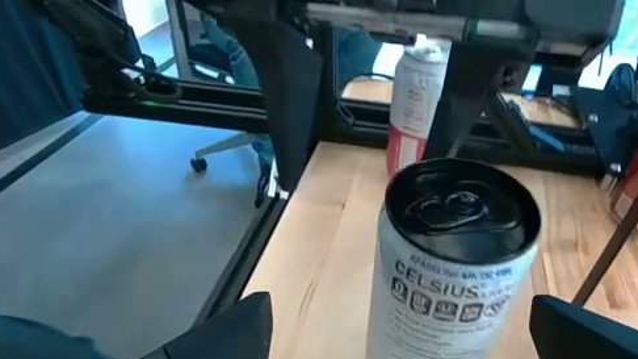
[INFO] gripper advance to level with the can near (449, 309): 2.8 centimeters
[INFO] left or right from the jaws to the can near (449, 309): right
[INFO] Up or down in image to aim the jaws at the can near (449, 309): down
